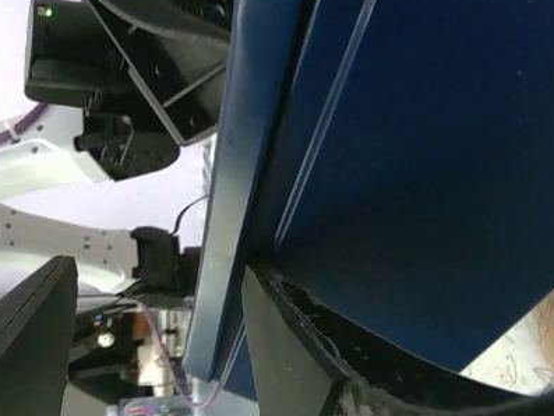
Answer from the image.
the spot at 288,226 camera distance: 13.8 centimetres
the spot at 461,147 camera distance: 11.9 centimetres
the spot at 311,145 camera distance: 12.2 centimetres
the spot at 388,74 camera distance: 10.9 centimetres
the spot at 316,136 camera distance: 12.0 centimetres
the spot at 416,321 camera distance: 16.0 centimetres
measured depth of the spot at 332,254: 14.4 centimetres
